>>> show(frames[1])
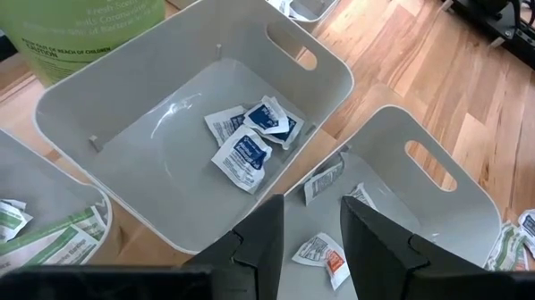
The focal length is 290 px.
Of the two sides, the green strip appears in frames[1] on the left.
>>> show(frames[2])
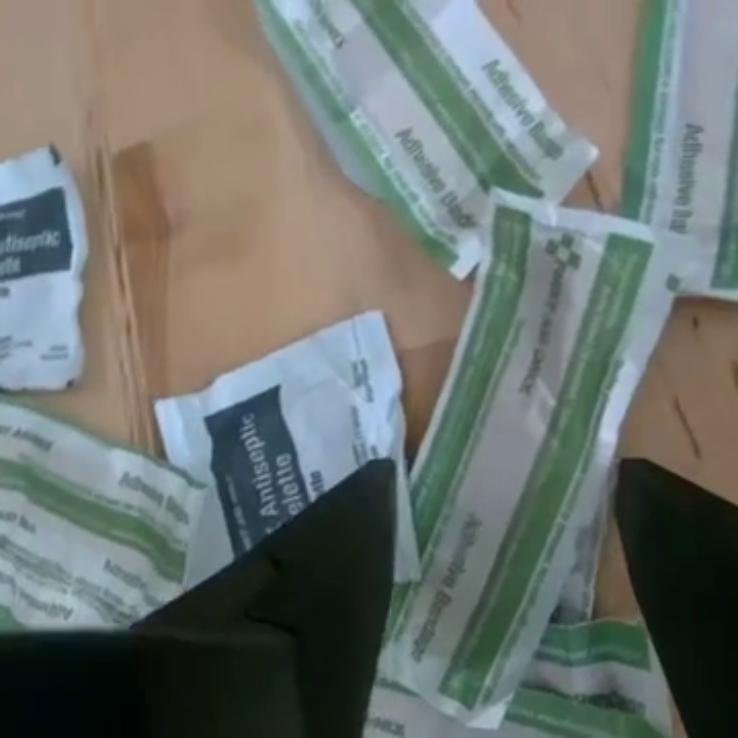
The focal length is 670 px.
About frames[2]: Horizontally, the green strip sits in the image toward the left.
